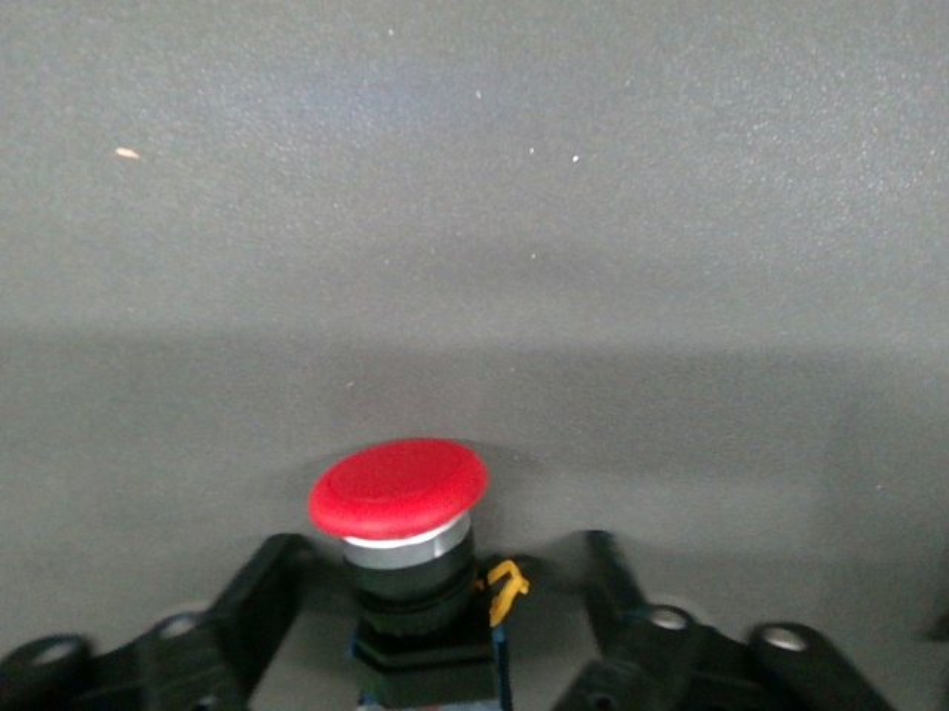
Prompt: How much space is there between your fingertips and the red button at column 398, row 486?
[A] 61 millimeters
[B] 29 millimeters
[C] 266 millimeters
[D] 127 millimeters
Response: [A]

